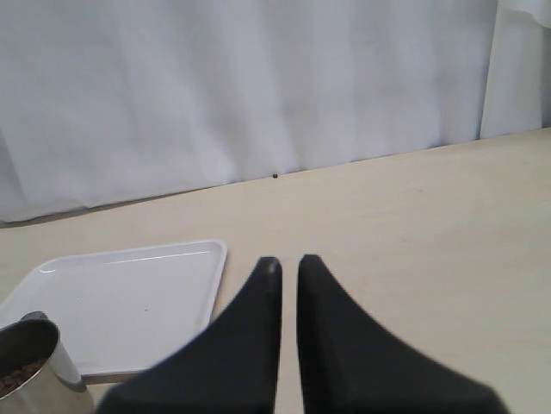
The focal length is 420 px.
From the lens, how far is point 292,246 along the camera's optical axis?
20.25 inches

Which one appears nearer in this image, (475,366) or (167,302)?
(475,366)

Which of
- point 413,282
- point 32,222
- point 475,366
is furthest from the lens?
point 32,222

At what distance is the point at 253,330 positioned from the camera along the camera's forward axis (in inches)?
3.01

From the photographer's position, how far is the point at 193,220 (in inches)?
24.21

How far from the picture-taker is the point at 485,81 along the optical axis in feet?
2.109

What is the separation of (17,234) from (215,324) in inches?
27.90

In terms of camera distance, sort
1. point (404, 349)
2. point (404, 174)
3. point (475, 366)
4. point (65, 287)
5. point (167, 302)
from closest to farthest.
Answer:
point (404, 349)
point (475, 366)
point (167, 302)
point (65, 287)
point (404, 174)

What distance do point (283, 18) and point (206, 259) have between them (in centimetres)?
33.5

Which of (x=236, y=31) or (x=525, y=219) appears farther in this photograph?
(x=236, y=31)

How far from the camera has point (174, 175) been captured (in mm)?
684

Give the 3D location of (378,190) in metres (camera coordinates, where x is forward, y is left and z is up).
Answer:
(0.602, -0.147, -0.001)

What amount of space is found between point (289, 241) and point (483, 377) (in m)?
0.257

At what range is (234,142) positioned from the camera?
663mm

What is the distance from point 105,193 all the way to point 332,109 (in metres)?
0.387

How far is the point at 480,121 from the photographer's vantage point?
0.675 meters

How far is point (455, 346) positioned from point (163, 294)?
29.7 cm

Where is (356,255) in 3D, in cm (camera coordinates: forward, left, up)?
(47.8, -9.2, -7.5)

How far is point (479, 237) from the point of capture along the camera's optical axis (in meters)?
0.469

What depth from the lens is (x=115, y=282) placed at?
0.508 meters

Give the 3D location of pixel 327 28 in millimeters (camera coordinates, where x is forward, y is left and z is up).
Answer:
(587, -73, 220)

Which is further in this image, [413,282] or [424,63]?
[424,63]

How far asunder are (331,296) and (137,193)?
648mm
